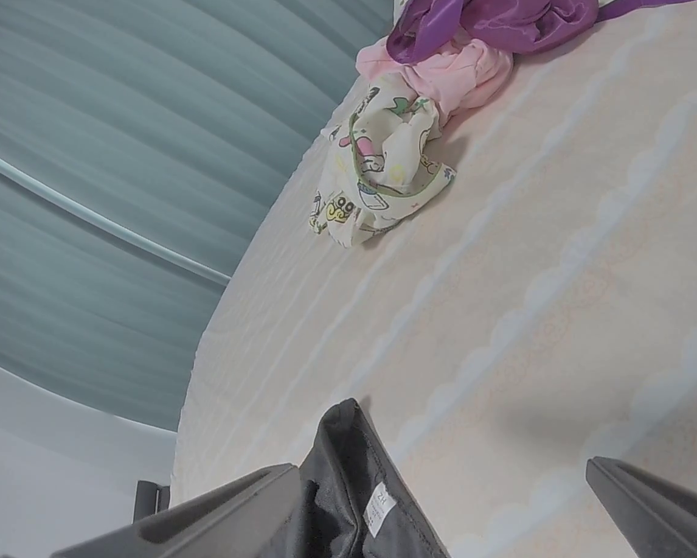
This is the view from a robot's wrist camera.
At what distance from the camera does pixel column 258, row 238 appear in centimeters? ~122 cm
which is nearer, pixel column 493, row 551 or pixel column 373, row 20 Pixel column 493, row 551
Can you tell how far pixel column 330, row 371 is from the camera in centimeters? ~29 cm
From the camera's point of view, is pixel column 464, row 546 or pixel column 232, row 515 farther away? Pixel column 464, row 546
